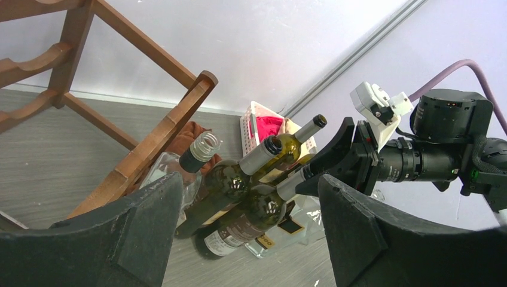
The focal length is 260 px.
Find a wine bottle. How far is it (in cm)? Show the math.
Location: (224, 188)
Opposite edges: (209, 170), (240, 200)
Size in pixels = √((240 - 209)² + (200 - 170)²) = 43 px
Actual size ≈ 6.8 cm
Depth = focal length · actual size / size in pixels = 260 · 6.8 / 43 = 41.1 cm
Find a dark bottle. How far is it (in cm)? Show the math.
Location: (257, 213)
Opposite edges: (243, 199), (266, 229)
Size in pixels = √((266 - 243)² + (229 - 199)²) = 38 px
Actual size ≈ 6.1 cm
Depth = focal length · actual size / size in pixels = 260 · 6.1 / 38 = 41.7 cm
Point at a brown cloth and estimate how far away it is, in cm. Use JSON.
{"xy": [192, 130], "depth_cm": 65.9}
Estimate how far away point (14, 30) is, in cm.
40.8
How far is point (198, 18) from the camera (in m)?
0.538
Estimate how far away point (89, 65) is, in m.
0.520
